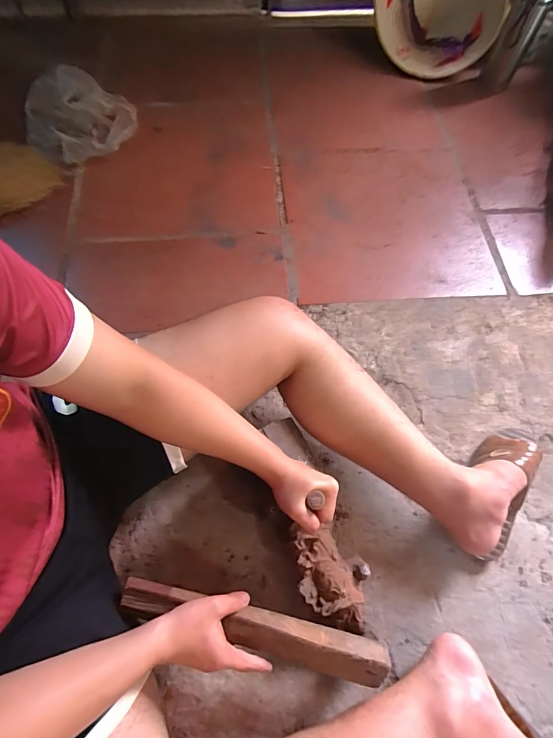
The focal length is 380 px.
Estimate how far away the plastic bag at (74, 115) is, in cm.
93.6
